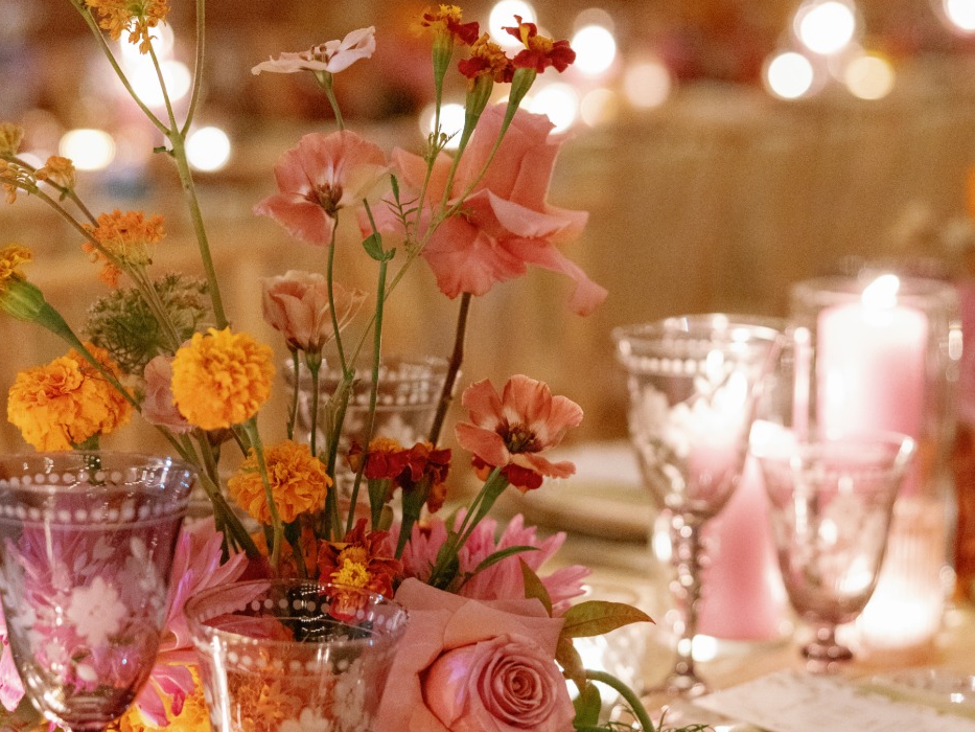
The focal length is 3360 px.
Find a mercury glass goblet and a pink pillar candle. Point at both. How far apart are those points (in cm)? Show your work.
Mercury glass goblet: at (80, 639), depth ≈ 115.0 cm
Pink pillar candle: at (741, 568), depth ≈ 161.8 cm
Gap across the image ≈ 28.1 cm
Depth gap = 161.8 − 115.0 = 46.8 cm
Total distance = √(gap across the image² + depth gap²) = √(28.1² + 46.8²) = 54.6 cm
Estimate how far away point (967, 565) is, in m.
1.788
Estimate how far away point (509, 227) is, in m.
1.215
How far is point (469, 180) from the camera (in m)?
1.228
